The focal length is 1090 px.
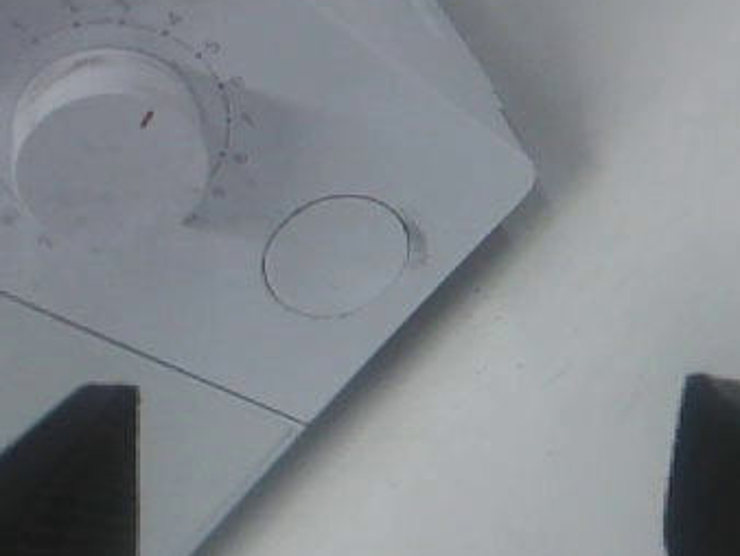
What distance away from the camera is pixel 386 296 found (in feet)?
0.884

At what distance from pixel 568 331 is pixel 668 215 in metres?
0.036

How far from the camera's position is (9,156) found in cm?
22.4

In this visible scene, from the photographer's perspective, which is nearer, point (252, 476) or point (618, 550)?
point (618, 550)

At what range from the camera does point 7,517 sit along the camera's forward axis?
0.089 metres

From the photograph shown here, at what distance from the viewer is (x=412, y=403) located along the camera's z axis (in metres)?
0.289

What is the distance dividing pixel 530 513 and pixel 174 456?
0.095 m

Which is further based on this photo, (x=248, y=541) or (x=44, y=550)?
(x=248, y=541)

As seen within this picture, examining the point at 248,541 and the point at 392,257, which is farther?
the point at 248,541

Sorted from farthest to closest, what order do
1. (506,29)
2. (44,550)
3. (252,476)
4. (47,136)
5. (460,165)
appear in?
(506,29), (252,476), (460,165), (47,136), (44,550)

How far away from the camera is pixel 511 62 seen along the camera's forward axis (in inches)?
12.61

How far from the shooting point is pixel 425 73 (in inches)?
9.73

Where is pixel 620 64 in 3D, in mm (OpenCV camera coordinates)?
(66, -56, 283)

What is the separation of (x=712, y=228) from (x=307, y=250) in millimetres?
91

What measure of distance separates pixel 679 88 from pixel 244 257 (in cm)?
11.3

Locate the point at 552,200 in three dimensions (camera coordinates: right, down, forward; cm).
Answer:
(4.7, -2.0, 28.1)

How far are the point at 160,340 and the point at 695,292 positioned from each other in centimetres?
12.3

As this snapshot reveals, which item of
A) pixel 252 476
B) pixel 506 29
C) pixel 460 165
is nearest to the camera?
pixel 460 165

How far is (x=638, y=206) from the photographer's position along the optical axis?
10.09 inches

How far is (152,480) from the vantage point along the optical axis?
290 mm

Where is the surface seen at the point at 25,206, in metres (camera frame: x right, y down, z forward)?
(-0.066, -0.014, 0.213)

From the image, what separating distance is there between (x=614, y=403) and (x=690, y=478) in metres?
0.125

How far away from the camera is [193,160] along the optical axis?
0.215 m
